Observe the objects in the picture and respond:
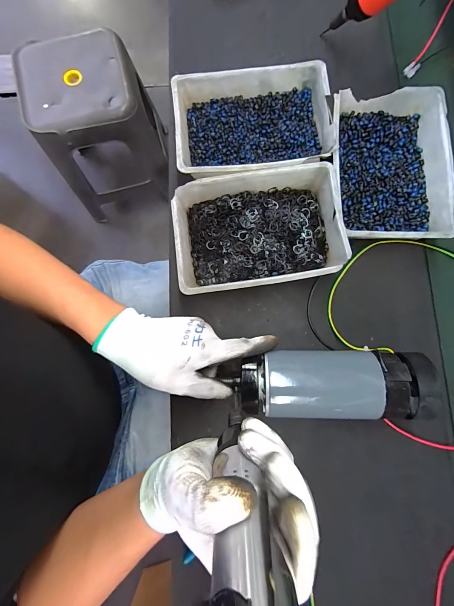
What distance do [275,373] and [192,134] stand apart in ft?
1.100

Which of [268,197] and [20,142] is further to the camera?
[20,142]

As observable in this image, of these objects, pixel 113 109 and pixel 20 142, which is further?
pixel 20 142

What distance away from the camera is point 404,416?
0.315 m

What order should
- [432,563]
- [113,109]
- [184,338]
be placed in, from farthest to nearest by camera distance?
1. [113,109]
2. [432,563]
3. [184,338]

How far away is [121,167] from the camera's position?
128.7 cm

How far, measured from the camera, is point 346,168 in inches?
15.43

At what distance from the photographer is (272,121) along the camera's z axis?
0.404m

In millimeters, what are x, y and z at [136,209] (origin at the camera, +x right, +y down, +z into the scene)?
(-384, -400, 1224)

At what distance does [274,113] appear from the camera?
1.333ft

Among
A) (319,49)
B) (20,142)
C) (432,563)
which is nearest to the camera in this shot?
(432,563)

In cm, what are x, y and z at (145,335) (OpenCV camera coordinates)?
(-8.7, 3.3, 31.4)

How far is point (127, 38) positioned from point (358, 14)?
5.026ft

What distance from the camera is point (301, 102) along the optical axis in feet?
1.312

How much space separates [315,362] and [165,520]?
201 millimetres

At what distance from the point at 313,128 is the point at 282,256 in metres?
0.195

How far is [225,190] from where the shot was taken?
37.5cm

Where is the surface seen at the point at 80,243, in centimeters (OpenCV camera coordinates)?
(-63.9, -26.3, 126.4)

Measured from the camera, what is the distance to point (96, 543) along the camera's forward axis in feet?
0.886

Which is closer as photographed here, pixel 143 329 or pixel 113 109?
pixel 143 329

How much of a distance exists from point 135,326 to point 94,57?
0.853m

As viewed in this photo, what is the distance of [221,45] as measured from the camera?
0.477 m

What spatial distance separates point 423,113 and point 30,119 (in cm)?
89.1
